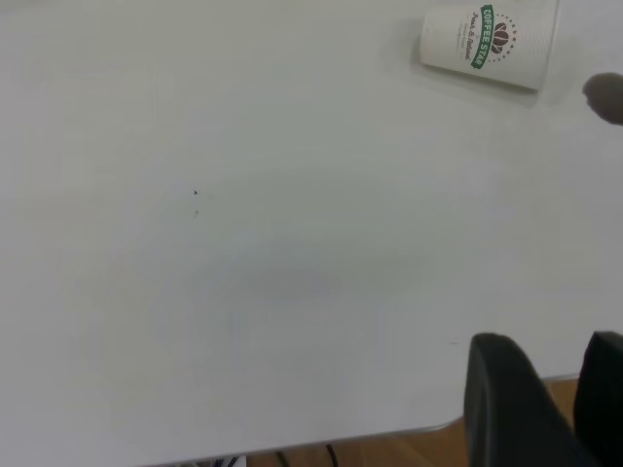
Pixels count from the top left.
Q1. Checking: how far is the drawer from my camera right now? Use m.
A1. The camera can't see the drawer from here.

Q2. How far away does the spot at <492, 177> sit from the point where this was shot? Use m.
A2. Maybe 0.549 m.

